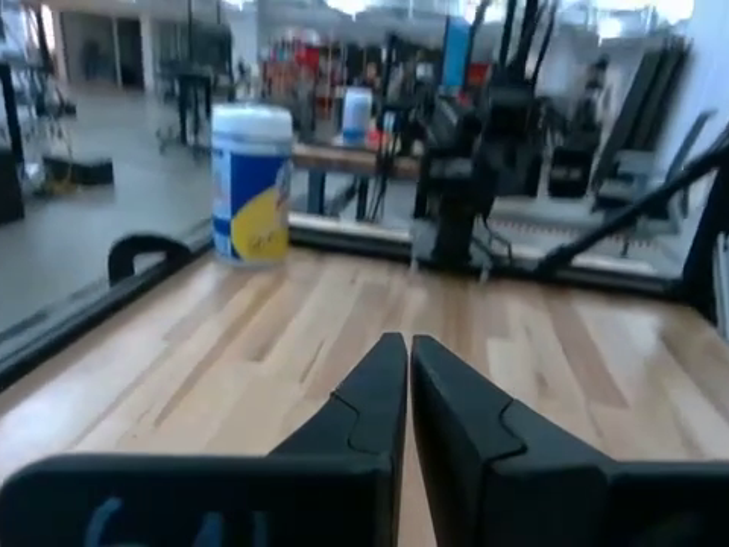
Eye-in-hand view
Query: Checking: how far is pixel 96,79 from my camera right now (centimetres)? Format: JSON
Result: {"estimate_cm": 516.1}
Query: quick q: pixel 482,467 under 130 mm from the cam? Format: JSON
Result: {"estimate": true}
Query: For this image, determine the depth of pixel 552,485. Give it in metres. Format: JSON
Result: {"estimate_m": 0.046}
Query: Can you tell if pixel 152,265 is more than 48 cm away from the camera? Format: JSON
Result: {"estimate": true}
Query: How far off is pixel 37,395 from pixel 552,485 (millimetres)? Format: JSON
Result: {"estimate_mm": 474}
